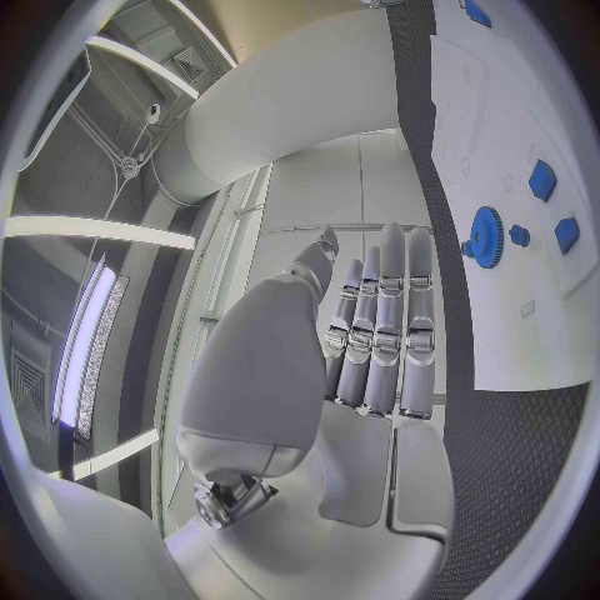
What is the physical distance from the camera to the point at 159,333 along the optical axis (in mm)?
1250

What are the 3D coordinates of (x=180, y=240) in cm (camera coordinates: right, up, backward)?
(-93.8, 38.2, -109.0)

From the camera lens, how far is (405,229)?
3.219ft

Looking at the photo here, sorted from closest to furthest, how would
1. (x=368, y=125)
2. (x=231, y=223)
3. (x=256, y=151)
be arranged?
(x=368, y=125) < (x=256, y=151) < (x=231, y=223)

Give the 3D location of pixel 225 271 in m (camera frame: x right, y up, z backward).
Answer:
(-0.849, 0.271, -1.772)

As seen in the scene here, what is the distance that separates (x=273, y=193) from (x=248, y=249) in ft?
1.850

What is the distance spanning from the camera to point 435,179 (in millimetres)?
268

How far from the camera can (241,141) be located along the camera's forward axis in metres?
1.160

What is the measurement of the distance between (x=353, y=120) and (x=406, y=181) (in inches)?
22.41

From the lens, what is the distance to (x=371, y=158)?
4.089 ft

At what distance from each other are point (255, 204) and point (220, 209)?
44.9 centimetres

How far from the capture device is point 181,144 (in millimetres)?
1078

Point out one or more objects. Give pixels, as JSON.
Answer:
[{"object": "gear", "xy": [484, 229]}]

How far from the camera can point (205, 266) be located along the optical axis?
1.649 metres

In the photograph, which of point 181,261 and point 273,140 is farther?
point 181,261

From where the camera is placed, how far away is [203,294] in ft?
5.280

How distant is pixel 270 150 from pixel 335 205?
0.722 meters

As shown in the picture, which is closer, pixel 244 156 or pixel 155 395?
pixel 155 395
